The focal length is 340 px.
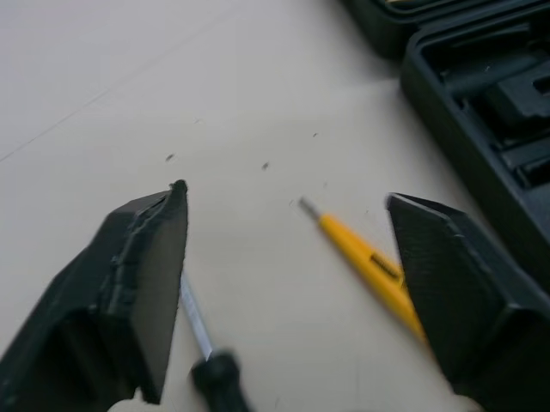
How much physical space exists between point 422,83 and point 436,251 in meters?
0.143

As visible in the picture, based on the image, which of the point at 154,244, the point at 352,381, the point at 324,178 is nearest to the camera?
the point at 154,244

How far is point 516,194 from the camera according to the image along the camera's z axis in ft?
0.484

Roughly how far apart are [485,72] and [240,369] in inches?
7.90

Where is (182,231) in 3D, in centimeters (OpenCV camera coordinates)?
(-2.5, 0.7, 9.0)

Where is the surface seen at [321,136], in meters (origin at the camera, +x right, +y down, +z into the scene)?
(0.027, -0.039, 0.194)

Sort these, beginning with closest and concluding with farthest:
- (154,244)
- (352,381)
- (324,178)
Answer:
(154,244) < (352,381) < (324,178)

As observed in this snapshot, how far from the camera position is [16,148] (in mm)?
236

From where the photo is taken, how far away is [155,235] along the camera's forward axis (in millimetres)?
67

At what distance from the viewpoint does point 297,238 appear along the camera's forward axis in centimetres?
16.5

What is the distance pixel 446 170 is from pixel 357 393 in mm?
113

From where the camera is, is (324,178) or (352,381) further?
(324,178)

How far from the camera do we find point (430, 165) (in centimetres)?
17.1

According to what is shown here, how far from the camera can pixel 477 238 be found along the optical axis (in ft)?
0.218

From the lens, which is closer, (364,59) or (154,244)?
(154,244)

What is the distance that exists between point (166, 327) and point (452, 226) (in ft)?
0.212

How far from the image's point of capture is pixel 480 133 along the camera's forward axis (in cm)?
16.9

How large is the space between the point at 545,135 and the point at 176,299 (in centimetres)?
18.8

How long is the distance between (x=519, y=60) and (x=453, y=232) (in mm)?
178

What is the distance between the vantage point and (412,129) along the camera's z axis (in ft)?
0.604

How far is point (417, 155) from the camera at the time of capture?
0.575 feet

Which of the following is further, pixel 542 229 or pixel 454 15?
pixel 454 15

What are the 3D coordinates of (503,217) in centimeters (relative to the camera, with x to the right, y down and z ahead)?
(10.6, 0.7, 15.4)
